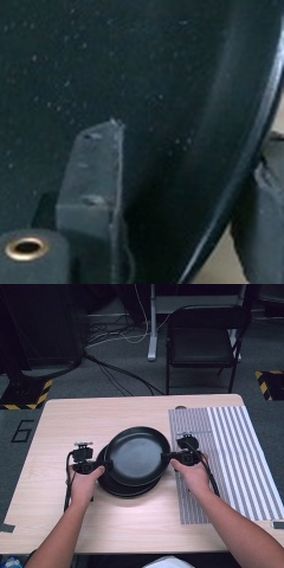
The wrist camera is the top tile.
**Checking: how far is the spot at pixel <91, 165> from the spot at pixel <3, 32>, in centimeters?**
Close to 12 cm.

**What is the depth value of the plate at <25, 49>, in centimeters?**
Approximately 18 cm.

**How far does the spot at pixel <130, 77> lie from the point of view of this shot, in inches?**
6 in.

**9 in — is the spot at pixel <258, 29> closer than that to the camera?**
yes

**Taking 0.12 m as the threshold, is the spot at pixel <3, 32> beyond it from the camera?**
yes

